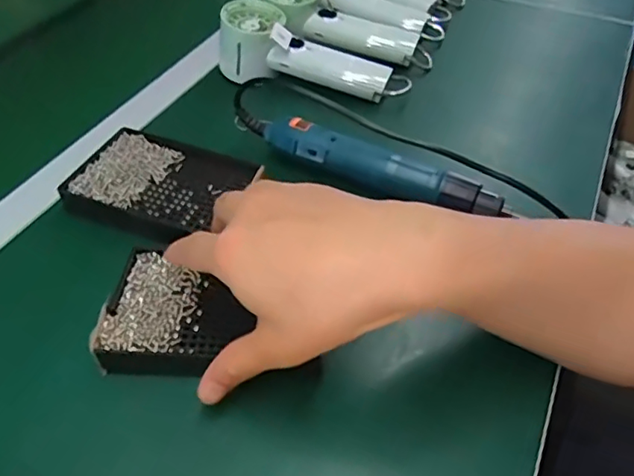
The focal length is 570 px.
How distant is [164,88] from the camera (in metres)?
0.62

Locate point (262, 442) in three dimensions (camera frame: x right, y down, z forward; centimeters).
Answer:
(-3.1, 11.8, 32.9)

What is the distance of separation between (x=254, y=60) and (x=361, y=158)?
18.1cm

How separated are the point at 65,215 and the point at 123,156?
6.7 centimetres

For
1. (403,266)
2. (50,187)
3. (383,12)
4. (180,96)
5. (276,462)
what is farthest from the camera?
(383,12)

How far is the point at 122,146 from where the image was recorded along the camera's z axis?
48.1 cm

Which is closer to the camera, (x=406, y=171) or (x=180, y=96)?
(x=406, y=171)

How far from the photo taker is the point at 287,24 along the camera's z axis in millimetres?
566

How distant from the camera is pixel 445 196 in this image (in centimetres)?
44.3

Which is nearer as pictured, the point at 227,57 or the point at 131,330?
the point at 131,330

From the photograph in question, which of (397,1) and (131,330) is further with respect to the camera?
(397,1)

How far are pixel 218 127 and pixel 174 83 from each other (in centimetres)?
9.4

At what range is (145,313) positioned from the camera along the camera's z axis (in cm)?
36.7

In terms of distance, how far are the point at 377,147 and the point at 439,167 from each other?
2.06 inches

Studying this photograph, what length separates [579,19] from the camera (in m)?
0.70

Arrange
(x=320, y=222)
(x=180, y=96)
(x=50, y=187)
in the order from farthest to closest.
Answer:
(x=180, y=96)
(x=50, y=187)
(x=320, y=222)

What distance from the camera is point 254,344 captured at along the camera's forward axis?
298 mm

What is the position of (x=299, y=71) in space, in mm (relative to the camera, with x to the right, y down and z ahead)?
(-17, -165, 566)

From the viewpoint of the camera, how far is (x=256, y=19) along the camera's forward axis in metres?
0.58

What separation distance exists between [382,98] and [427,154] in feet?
0.47

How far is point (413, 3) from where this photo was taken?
2.212ft

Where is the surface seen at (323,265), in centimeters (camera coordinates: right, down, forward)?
(0.3, 1.3, 26.5)

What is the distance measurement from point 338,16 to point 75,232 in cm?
35.6
